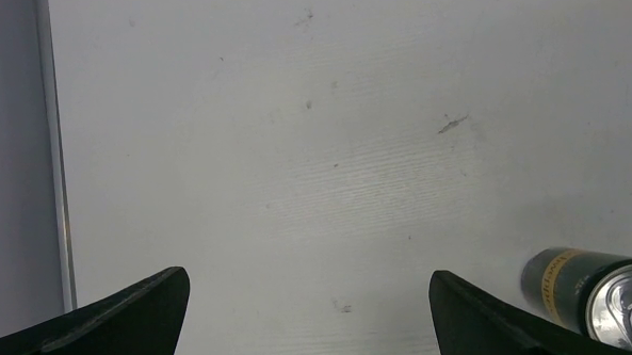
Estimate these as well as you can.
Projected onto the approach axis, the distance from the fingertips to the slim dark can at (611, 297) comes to 2 centimeters.
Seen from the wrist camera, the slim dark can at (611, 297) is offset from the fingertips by 15 centimeters to the right.
